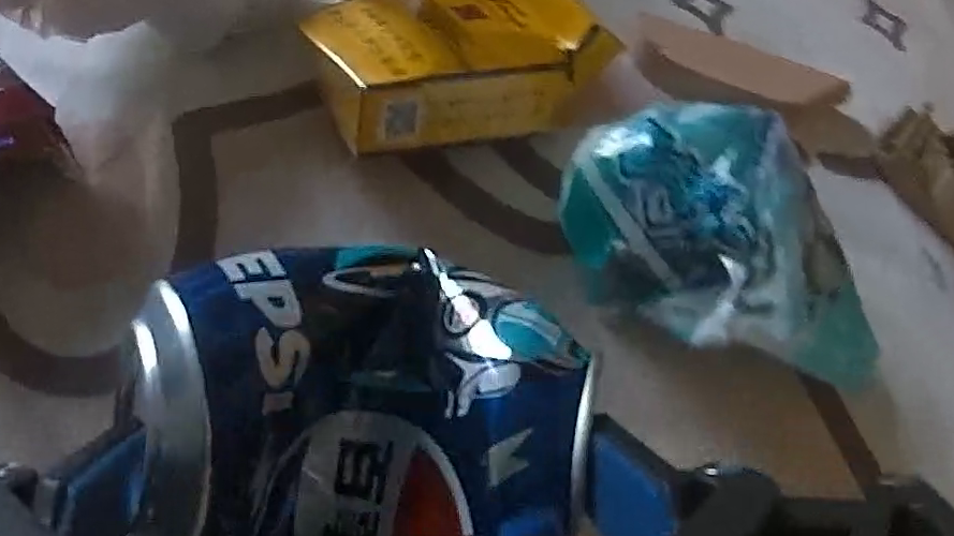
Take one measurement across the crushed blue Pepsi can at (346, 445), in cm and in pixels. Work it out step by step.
True span ≈ 6.9 cm
Edges: (148, 441), (585, 450)
Span in pixels = sqrt((585 - 148)^2 + (450 - 441)^2) = 437 px
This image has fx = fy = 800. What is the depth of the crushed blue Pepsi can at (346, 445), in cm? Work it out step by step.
Depth = focal length * true span / span in pixels = 800 * 6.9 / 437 = 12.6 cm
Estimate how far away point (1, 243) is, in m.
0.223
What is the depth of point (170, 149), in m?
0.247
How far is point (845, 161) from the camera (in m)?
0.260
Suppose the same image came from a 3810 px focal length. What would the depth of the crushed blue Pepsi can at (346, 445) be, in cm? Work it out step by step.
Depth = focal length * true span / span in pixels = 3810 * 6.9 / 437 = 60.2 cm
